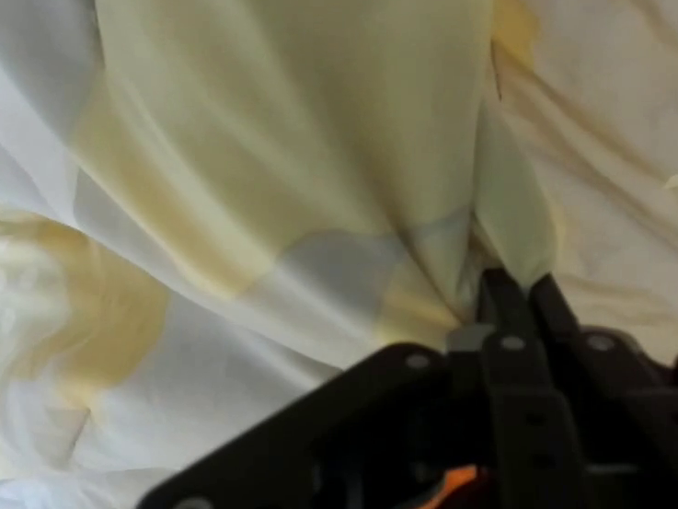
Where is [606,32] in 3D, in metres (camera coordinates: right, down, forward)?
(0.157, -0.130, 0.383)

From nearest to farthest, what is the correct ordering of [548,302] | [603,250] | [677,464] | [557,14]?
1. [677,464]
2. [548,302]
3. [557,14]
4. [603,250]

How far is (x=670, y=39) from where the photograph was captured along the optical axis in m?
0.383

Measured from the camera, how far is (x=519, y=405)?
0.098 m

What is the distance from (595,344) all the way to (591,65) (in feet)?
1.049

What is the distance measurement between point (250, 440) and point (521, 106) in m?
0.364

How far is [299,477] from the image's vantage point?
0.304 feet

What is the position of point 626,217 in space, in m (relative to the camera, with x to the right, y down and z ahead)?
(0.201, -0.026, 0.459)

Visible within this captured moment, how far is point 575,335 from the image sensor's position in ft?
0.420

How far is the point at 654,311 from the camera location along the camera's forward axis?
48.8cm

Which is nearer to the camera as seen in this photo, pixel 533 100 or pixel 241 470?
pixel 241 470

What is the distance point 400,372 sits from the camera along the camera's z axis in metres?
0.115

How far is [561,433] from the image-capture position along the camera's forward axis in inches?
3.62

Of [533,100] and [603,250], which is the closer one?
[533,100]

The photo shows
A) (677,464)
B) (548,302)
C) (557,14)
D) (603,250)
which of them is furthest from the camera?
(603,250)

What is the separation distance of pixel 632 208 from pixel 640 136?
5.5 cm

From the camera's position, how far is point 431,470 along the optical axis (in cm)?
12.3

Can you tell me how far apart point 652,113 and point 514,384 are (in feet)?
1.201

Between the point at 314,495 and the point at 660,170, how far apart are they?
41.6 cm

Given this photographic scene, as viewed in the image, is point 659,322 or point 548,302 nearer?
point 548,302

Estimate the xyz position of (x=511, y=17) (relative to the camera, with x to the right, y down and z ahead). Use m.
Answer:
(0.101, -0.139, 0.387)

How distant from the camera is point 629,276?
48.5cm
